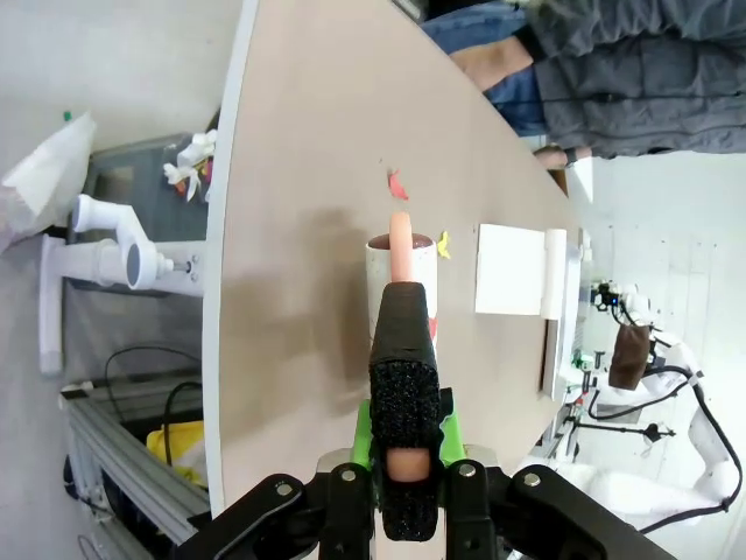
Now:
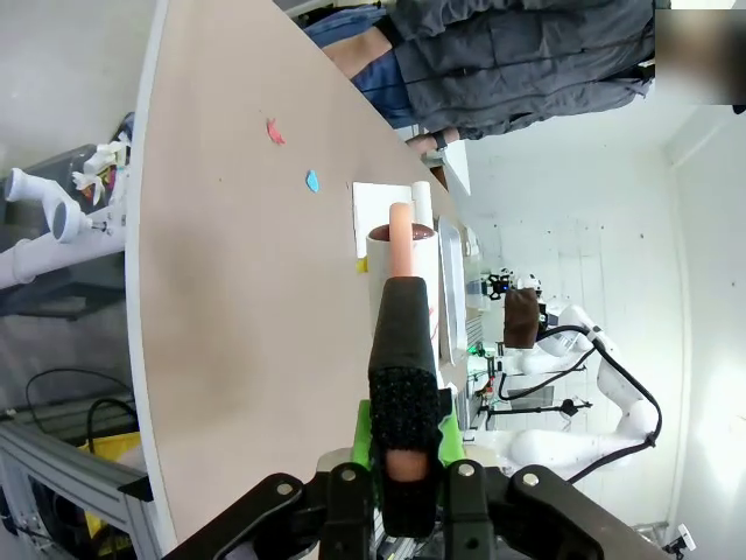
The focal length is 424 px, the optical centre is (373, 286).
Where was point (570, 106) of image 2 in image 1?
[713, 146]
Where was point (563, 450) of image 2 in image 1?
[640, 498]
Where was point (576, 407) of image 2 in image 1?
[660, 434]
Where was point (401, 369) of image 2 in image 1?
on the gripper
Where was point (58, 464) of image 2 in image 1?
[127, 473]
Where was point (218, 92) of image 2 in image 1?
[323, 150]
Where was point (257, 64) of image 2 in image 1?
[376, 100]
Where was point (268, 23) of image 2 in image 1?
[393, 40]
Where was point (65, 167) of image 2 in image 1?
[158, 154]
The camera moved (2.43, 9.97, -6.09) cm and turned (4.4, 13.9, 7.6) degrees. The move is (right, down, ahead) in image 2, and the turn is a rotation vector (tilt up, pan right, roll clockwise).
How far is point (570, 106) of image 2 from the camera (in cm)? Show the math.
In image 1: (713, 146)
Lens distortion: too large to triangulate
Depth by eye ≈ 82.4 cm
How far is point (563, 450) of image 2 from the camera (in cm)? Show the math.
In image 1: (640, 498)
Lens distortion: too large to triangulate
Depth by eye ≈ 100.3 cm
